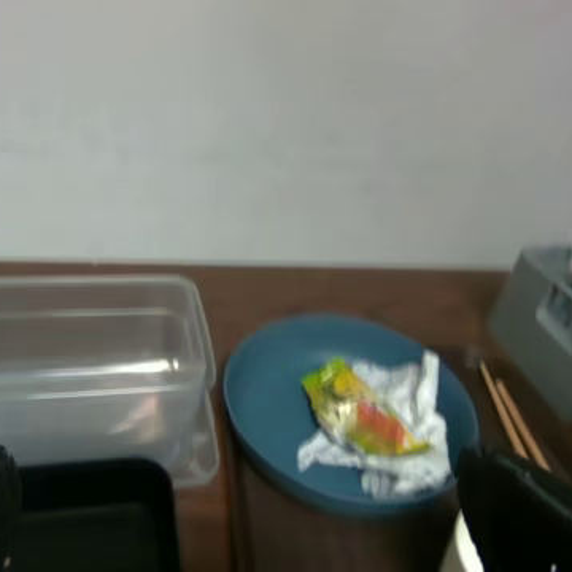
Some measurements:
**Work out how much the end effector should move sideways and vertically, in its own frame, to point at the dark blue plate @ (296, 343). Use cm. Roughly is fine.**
Right: 6 cm / down: 19 cm.

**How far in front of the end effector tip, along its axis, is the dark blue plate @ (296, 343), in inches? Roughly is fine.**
13 in.

